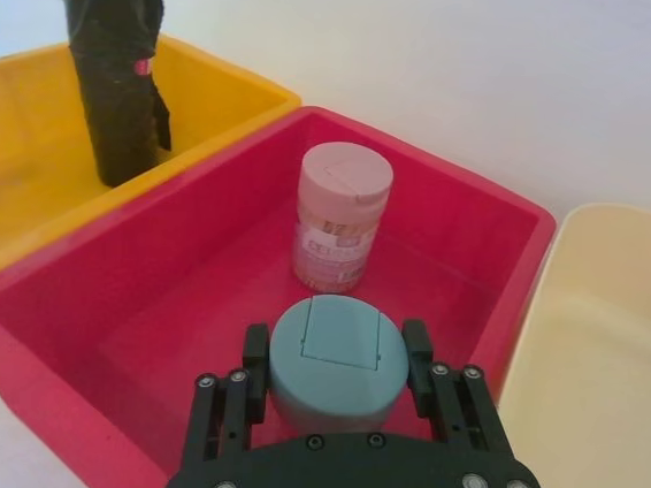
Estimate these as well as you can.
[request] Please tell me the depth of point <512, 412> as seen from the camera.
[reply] Point <512, 412> lies at roughly 24.8 centimetres from the camera.
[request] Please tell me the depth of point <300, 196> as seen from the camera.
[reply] Point <300, 196> lies at roughly 24.8 centimetres from the camera.
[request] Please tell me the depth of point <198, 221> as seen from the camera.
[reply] Point <198, 221> lies at roughly 25.9 centimetres from the camera.
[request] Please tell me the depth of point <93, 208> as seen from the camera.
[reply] Point <93, 208> lies at roughly 21.0 centimetres from the camera.
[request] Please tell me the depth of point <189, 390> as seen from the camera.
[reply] Point <189, 390> lies at roughly 22.7 centimetres from the camera.
